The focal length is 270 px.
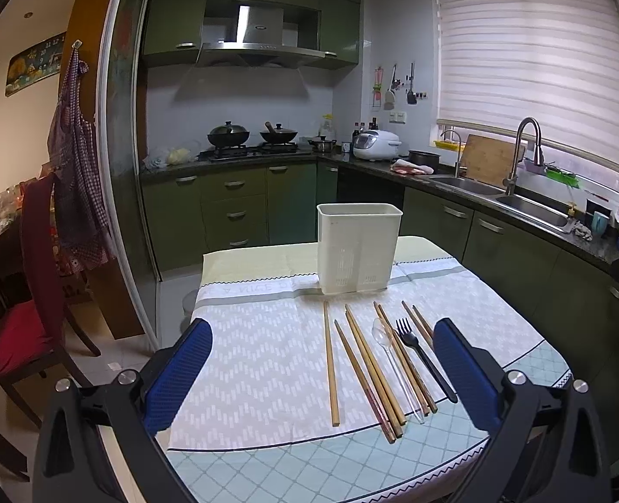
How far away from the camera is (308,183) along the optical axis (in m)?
1.995

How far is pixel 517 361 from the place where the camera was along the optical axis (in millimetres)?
309

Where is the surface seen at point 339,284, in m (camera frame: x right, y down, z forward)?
(0.056, 0.062, 0.493)

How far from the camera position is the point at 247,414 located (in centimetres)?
27.2

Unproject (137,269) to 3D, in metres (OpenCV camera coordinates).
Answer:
(-0.884, 0.097, 1.158)

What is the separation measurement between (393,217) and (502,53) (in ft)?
5.264

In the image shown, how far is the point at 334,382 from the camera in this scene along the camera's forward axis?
0.320m

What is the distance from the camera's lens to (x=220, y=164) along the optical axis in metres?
1.634

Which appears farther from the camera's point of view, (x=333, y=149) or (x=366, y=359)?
(x=333, y=149)

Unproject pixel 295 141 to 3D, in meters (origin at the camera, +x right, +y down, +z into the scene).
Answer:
(-0.135, -1.029, 2.350)

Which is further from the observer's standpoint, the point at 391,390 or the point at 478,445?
the point at 391,390

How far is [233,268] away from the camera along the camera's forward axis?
582mm

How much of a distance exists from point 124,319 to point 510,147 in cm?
237.5

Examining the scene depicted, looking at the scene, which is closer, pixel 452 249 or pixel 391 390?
pixel 391 390

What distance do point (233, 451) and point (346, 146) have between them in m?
2.294

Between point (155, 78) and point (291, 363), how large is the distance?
231.0 centimetres

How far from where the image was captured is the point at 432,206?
111.8cm

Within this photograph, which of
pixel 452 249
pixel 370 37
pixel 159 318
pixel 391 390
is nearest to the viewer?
pixel 391 390

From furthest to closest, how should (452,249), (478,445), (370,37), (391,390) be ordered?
1. (370,37)
2. (452,249)
3. (391,390)
4. (478,445)

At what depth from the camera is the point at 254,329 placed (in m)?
0.412

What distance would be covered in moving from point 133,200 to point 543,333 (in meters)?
2.103

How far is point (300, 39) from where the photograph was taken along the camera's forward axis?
6.075ft

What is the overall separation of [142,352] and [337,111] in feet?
8.268
